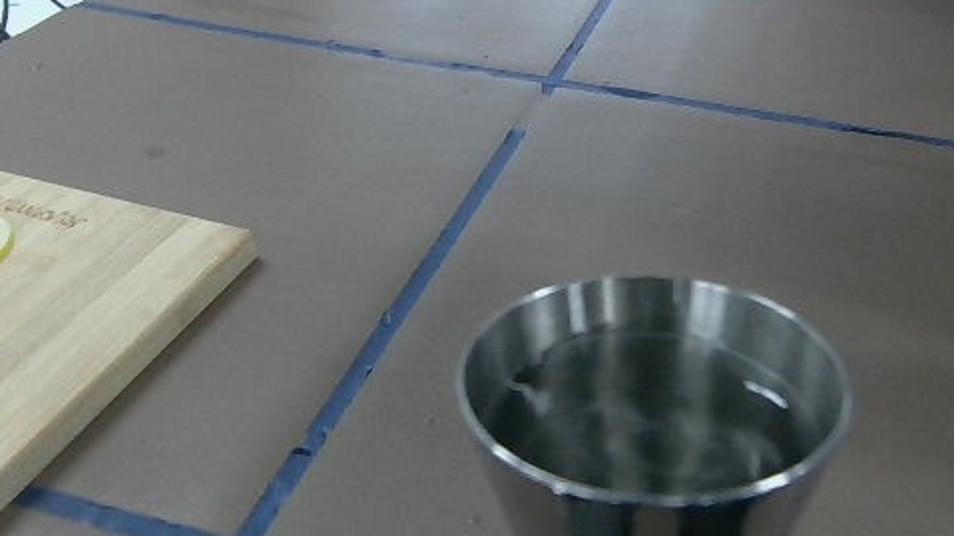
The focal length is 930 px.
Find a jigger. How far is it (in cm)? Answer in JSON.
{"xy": [658, 419], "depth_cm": 14.7}
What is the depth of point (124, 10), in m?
0.73
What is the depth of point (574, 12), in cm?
75.9
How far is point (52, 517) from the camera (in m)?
0.35
